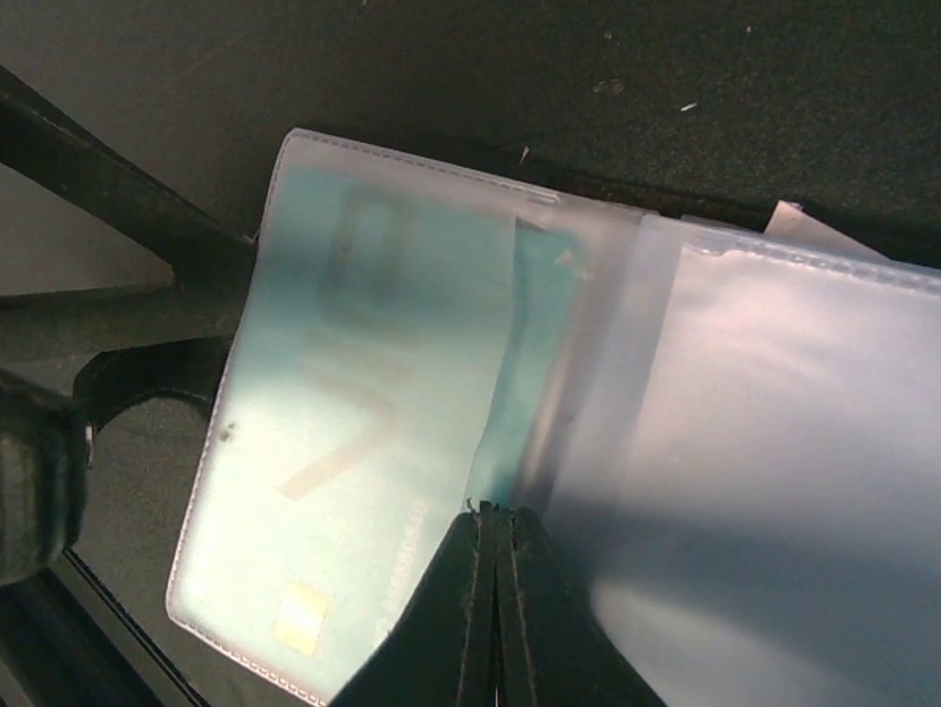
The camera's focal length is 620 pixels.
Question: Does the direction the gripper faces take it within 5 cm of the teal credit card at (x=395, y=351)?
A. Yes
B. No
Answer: A. Yes

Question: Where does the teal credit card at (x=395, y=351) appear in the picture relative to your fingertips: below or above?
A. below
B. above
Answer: B. above

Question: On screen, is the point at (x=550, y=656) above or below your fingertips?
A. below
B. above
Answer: A. below

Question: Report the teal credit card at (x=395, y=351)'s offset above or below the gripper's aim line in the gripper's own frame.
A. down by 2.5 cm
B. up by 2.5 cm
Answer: B. up by 2.5 cm

